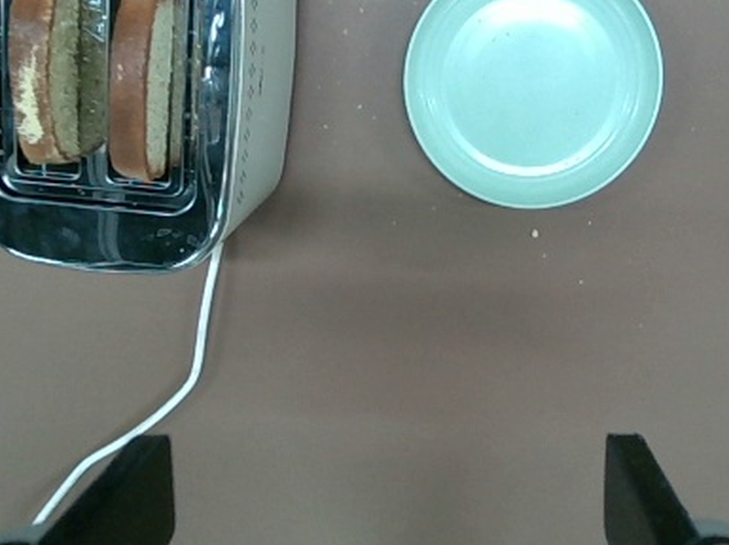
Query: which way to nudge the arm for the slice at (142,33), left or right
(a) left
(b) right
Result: a
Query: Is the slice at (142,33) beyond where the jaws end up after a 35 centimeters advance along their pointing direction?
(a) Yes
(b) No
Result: b
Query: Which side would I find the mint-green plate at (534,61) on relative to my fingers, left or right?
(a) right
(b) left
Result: a
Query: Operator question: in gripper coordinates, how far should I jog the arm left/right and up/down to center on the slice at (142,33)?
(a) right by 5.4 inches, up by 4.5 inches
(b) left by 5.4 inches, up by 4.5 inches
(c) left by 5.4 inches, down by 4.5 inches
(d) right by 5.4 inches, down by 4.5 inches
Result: b
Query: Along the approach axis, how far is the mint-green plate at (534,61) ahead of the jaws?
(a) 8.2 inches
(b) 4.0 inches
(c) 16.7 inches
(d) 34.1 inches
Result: c
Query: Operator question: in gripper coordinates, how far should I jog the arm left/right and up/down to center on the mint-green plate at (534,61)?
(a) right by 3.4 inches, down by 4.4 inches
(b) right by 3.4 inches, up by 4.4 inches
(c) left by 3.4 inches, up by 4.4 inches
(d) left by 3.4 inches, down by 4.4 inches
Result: b
